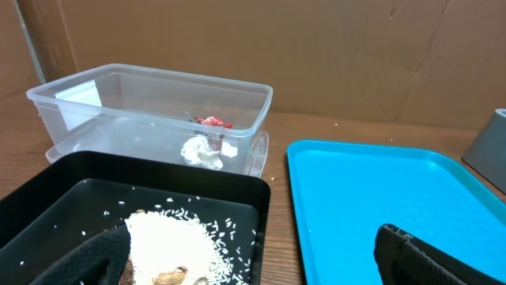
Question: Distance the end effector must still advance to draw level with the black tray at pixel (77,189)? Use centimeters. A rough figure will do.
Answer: 20 cm

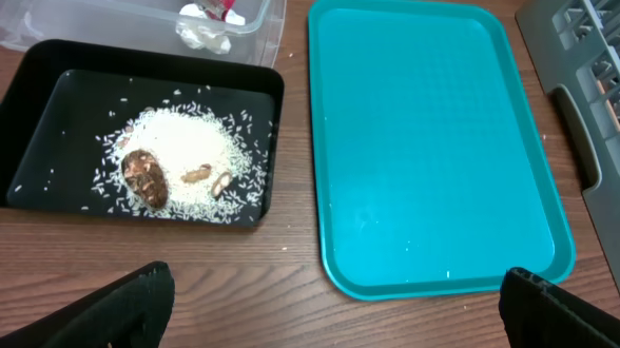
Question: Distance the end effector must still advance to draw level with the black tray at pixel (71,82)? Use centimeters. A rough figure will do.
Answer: 32 cm

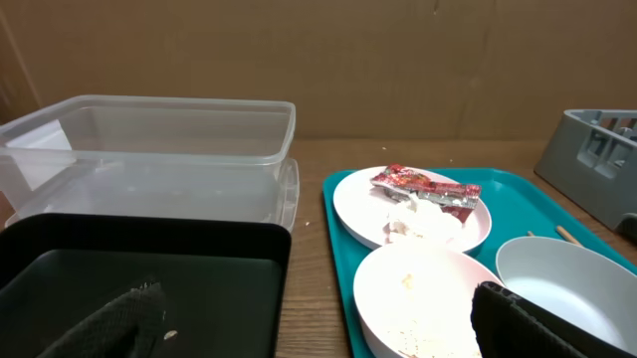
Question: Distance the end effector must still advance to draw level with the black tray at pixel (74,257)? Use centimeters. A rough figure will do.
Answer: 18 cm

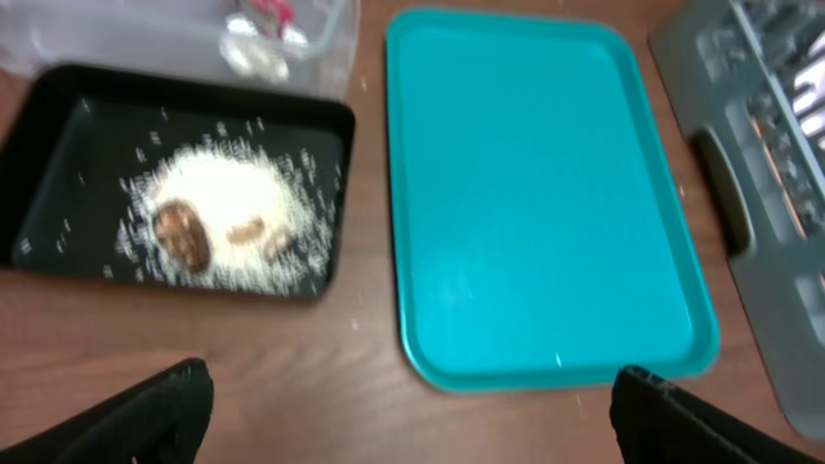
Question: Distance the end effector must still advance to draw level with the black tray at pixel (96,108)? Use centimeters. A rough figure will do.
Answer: 32 cm

